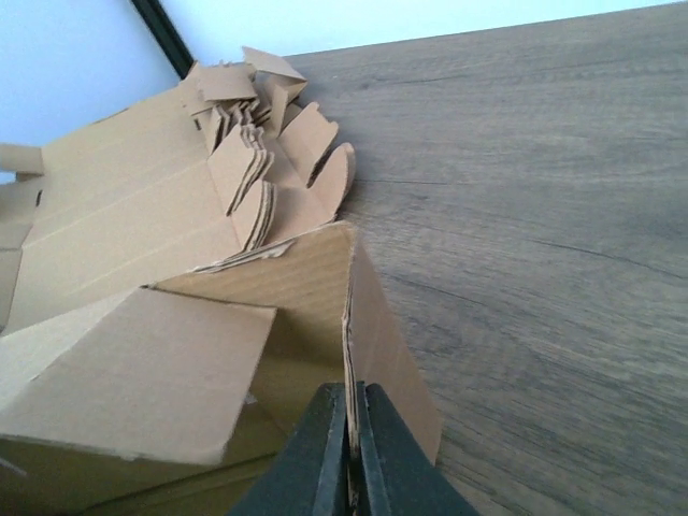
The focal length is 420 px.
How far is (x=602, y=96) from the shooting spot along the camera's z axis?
26.8 centimetres

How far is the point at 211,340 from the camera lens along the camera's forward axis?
0.106 metres

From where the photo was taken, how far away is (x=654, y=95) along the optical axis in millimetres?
251

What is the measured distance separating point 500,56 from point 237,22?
399 mm

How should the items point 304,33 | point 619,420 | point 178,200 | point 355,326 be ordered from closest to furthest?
point 355,326, point 619,420, point 178,200, point 304,33

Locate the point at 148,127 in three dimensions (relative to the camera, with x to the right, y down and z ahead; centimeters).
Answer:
(-21.0, -14.2, 45.4)

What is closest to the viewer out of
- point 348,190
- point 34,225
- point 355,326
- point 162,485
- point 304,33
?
point 355,326

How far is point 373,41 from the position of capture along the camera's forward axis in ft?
1.631

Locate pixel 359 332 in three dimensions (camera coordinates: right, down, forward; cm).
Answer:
(0.4, 1.7, 9.7)

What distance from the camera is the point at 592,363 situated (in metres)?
0.161

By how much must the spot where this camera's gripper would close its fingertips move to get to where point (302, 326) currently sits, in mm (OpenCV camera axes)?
(-13, -14, 29)

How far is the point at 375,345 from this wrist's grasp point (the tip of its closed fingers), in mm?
17

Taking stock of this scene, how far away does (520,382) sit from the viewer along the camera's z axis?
165mm

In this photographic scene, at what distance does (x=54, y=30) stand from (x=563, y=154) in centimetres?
65.3

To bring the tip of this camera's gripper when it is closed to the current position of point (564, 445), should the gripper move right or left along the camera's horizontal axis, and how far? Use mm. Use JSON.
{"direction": "right", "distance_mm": 77}

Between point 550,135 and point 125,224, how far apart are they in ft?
1.039

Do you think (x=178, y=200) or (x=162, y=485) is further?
(x=178, y=200)

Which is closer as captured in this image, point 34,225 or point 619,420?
point 619,420

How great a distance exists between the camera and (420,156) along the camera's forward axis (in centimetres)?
29.3

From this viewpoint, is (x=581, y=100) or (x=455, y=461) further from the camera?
(x=581, y=100)

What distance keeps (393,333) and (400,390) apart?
0.016 metres

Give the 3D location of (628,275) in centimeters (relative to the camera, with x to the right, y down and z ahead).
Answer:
(12.4, 0.8, 18.0)

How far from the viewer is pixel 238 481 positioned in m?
0.175

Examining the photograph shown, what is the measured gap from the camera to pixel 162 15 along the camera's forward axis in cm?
64.7

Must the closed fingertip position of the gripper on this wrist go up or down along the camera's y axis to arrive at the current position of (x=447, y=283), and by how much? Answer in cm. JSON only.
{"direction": "up", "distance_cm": 2.2}

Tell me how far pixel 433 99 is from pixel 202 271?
286mm

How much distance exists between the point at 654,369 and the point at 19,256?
0.429 meters
